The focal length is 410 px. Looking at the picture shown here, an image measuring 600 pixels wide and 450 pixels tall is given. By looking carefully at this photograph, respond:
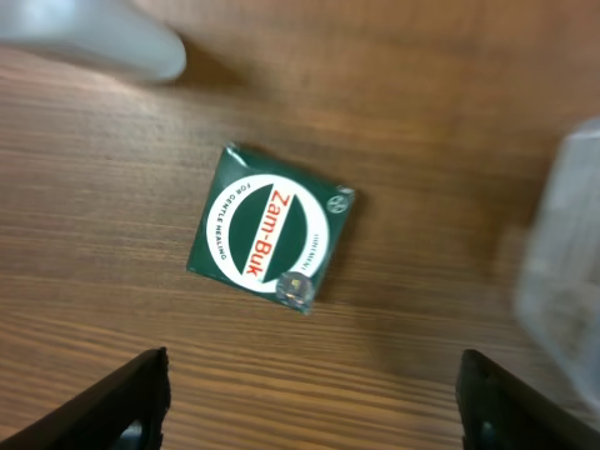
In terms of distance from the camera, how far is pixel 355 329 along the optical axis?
0.224 m

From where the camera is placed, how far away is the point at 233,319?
8.97 inches

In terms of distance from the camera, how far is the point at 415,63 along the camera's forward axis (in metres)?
0.193

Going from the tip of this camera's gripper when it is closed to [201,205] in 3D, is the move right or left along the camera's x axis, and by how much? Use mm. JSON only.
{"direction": "left", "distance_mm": 54}

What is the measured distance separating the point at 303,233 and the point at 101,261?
118 millimetres

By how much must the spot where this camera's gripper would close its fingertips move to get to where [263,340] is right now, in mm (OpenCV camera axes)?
(-24, 31, 134)

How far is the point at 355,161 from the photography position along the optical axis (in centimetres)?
20.5

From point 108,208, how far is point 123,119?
47 millimetres

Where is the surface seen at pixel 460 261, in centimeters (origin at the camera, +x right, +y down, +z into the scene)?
(8.5, 2.0, 21.1)

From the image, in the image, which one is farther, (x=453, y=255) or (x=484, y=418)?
(x=453, y=255)

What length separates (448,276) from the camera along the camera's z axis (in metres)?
0.213

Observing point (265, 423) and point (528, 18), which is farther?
point (265, 423)

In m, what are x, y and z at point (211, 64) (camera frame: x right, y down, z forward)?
(-0.043, -0.079, 0.200)

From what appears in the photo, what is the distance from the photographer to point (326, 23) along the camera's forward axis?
0.631ft

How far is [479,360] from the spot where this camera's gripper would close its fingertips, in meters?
0.037

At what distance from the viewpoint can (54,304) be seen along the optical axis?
233mm

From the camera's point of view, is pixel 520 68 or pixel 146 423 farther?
pixel 520 68

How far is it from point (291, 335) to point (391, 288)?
6.2 cm

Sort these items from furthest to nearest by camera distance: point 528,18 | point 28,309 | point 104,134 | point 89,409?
point 28,309 > point 104,134 > point 528,18 > point 89,409

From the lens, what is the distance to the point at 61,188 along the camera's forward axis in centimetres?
21.9

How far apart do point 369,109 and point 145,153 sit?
0.116 m

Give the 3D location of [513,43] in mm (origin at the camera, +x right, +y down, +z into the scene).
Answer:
(101, -87, 187)

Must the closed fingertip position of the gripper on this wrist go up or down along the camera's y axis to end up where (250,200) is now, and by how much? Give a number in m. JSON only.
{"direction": "up", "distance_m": 0.045}

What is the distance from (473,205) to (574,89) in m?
0.073

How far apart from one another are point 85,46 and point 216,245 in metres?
0.095

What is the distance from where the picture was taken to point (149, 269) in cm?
22.5

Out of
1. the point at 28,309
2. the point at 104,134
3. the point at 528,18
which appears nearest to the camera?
the point at 528,18
